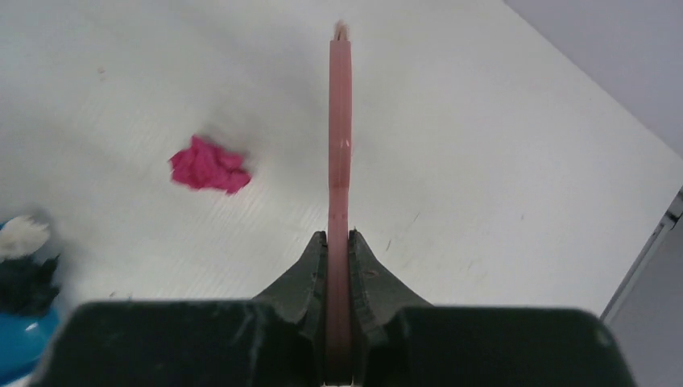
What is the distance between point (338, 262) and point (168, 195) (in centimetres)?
27.4

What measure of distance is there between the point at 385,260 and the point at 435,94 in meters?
0.181

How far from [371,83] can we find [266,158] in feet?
0.421

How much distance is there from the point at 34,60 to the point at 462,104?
1.313 ft

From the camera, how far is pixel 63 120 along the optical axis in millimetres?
306

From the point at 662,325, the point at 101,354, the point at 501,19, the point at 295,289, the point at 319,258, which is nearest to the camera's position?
the point at 101,354

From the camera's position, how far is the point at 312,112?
1.117 ft

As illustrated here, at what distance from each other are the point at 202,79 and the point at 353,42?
148mm

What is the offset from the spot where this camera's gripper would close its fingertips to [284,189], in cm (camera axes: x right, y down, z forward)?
(-5.6, -2.5, 19.6)

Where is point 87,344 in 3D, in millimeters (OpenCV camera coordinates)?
(-23, 14, 31)

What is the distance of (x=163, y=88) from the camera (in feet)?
1.040

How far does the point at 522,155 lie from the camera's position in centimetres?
38.6

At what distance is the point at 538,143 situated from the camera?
387 millimetres

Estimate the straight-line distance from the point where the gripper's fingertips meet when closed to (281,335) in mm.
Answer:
110

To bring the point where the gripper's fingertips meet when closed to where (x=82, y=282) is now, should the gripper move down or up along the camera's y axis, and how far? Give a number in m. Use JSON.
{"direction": "down", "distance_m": 0.063}

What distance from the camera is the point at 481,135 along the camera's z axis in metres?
0.374

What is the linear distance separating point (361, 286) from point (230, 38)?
310 mm

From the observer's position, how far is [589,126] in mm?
397

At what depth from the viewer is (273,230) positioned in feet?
1.144

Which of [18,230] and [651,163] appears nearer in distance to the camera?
[18,230]

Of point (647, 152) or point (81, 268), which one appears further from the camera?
point (647, 152)

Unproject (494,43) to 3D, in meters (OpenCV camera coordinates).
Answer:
(0.162, -0.163, 0.366)

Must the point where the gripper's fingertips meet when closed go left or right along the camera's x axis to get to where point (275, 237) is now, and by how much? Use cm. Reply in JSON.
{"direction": "left", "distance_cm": 6.6}

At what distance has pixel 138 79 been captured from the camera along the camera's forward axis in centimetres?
31.3

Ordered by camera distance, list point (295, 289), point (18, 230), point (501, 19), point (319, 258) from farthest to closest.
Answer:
point (501, 19)
point (18, 230)
point (319, 258)
point (295, 289)

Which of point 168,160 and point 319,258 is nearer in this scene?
point 319,258

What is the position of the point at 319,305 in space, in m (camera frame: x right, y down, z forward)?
(-0.005, 0.024, 0.075)
